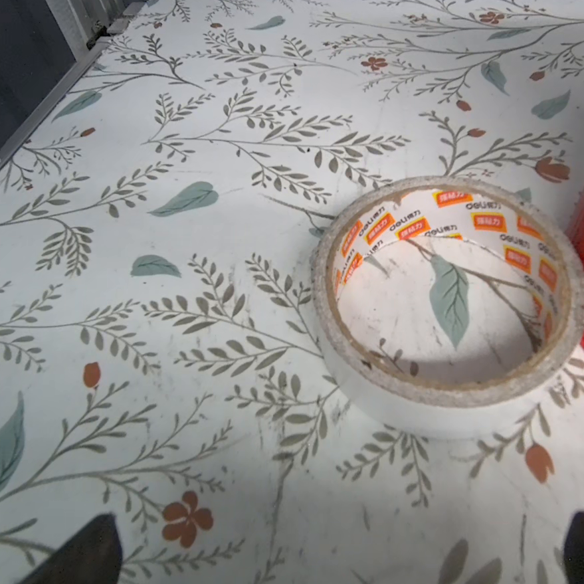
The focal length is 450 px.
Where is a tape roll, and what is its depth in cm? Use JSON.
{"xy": [449, 274], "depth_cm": 18.1}
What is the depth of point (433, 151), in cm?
22.6
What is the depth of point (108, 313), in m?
0.180
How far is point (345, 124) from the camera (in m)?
0.243
